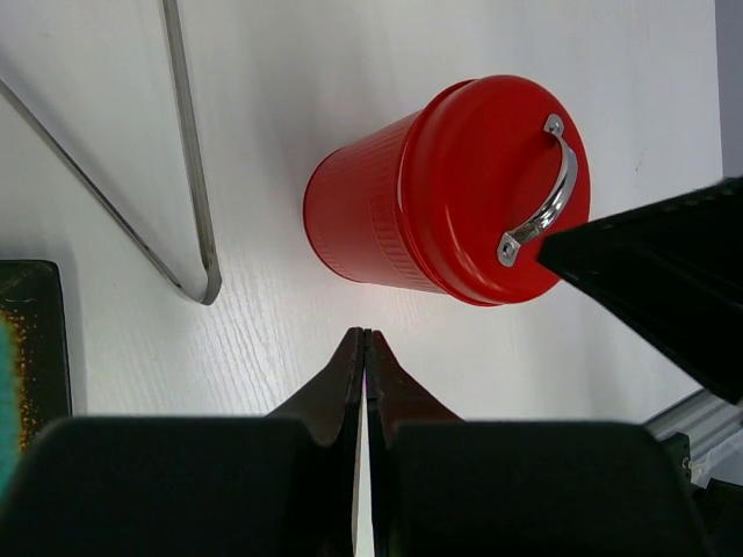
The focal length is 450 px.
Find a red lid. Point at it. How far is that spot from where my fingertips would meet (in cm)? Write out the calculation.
Where the fingertips would meet: at (367, 341), depth ~ 14.9 cm
Red lid: at (481, 165), depth ~ 19.4 cm
Forward = object depth - fingertip depth = 19.4 - 14.9 = 4.5 cm
Right of the fingertips ~ 4.8 cm
Down from the fingertips ~ -7.0 cm
Straight-line distance = sqrt(forward**2 + right**2 + down**2) = sqrt(4.5**2 + 4.8**2 + (-7.0)**2) = 9.6 cm
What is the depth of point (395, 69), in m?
0.350
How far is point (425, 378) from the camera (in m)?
0.381
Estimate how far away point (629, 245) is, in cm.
14.9
